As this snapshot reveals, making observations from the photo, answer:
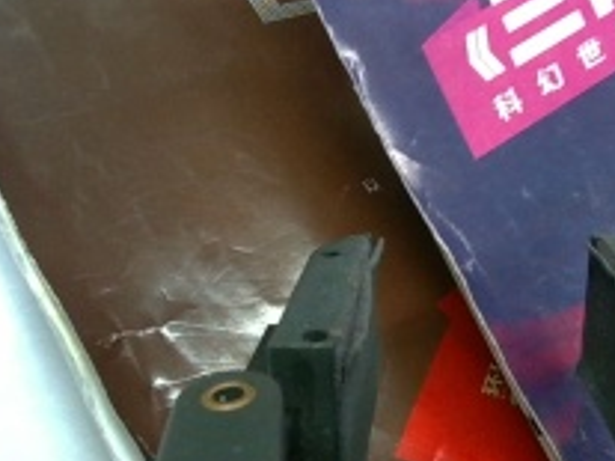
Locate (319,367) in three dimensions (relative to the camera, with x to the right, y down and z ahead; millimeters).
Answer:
(2, 15, 72)

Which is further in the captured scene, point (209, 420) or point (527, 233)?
point (527, 233)

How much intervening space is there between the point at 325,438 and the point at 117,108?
9.1 cm

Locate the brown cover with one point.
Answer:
(173,153)

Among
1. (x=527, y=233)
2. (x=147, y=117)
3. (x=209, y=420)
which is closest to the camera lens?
(x=209, y=420)

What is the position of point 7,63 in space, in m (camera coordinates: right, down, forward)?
(-0.057, -0.032, 0.138)

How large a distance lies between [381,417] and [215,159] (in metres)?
0.062

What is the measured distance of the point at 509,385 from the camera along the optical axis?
12.2 cm

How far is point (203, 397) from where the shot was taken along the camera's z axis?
0.232ft

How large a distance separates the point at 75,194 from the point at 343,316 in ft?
0.231

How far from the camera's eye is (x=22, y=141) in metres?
0.131

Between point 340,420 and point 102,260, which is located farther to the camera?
point 102,260

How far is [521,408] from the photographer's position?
0.400ft

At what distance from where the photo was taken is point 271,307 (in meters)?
0.124

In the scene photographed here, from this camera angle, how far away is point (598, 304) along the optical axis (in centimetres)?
8.7

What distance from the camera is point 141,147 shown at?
136 millimetres

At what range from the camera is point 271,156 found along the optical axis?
14.1cm
